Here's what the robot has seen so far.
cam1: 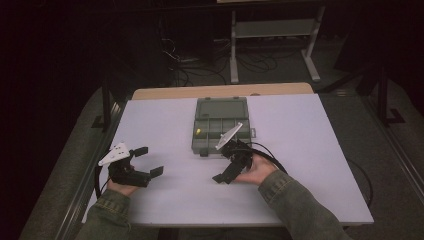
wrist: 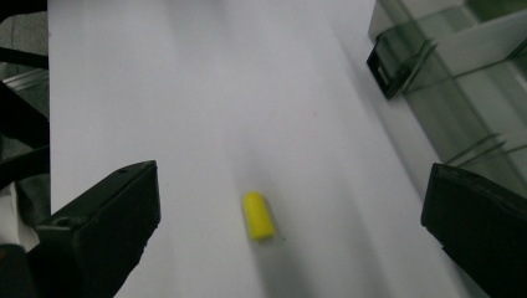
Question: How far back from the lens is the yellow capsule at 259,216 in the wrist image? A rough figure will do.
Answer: 135 mm

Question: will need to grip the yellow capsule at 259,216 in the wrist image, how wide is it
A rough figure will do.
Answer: 11 mm

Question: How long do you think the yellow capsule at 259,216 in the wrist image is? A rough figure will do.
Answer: 25 mm

